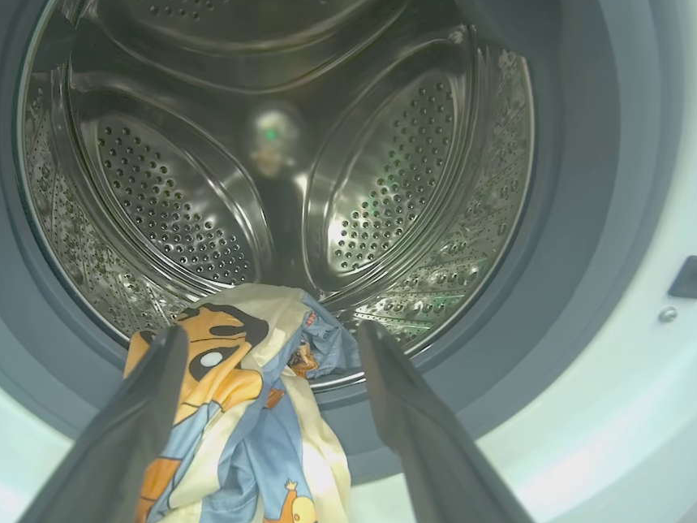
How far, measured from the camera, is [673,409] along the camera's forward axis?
240 millimetres

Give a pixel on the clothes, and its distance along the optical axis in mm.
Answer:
(243, 434), 215 mm

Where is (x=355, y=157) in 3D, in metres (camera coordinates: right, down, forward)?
(0.008, -0.130, 0.521)

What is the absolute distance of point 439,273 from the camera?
0.52 m

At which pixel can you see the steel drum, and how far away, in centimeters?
[187, 190], 50.0 centimeters

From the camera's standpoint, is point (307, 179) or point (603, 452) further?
point (307, 179)

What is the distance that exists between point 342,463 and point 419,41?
1.506ft

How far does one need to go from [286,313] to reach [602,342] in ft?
0.64

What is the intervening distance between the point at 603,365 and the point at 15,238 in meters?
0.33

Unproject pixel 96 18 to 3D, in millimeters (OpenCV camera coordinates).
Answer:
(-267, -262, 397)

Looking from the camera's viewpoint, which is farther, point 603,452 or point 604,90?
point 603,452

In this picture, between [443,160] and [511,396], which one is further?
[443,160]

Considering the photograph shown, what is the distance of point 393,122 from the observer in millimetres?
515

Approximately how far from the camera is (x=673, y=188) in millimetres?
195

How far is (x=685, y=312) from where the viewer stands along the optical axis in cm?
22.5

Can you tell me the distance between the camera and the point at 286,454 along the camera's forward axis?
0.713ft

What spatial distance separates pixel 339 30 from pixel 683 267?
0.40 m

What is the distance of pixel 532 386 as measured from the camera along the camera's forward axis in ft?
0.74

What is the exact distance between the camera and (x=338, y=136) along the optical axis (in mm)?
509
